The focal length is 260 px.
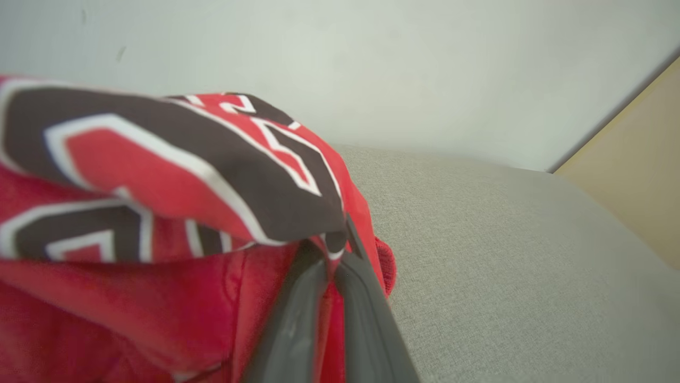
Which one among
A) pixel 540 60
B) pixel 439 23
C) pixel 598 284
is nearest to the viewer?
pixel 598 284

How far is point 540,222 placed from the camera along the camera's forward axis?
1.069 feet

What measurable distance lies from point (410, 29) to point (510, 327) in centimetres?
39.7

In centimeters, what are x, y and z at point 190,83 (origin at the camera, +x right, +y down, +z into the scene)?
(-20.2, -17.4, 33.7)

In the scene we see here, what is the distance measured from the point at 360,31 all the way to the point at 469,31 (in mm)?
181

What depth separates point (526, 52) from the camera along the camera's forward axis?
437 millimetres

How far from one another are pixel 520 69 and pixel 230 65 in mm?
509

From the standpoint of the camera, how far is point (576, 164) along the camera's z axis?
68.7cm

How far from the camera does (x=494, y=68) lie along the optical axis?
1.470ft

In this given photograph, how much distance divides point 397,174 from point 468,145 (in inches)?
15.55

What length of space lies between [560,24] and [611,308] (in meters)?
0.466

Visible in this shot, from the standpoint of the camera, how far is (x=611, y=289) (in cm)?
27.4

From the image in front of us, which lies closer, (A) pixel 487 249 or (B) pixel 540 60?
(A) pixel 487 249

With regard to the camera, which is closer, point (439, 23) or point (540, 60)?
point (439, 23)

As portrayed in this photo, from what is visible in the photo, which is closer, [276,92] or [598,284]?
[598,284]

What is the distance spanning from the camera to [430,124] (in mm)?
508

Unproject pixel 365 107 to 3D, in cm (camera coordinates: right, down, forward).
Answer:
(4.5, -18.3, 44.3)

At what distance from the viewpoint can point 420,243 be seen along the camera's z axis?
21.1cm

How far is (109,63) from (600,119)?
3.369 ft

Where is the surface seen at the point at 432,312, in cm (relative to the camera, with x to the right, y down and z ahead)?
(6.2, 6.7, 17.0)

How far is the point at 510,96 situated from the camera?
1.646ft

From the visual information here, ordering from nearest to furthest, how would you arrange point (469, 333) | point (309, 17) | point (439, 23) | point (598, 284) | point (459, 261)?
point (469, 333), point (459, 261), point (598, 284), point (309, 17), point (439, 23)

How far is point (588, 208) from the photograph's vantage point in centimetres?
44.4
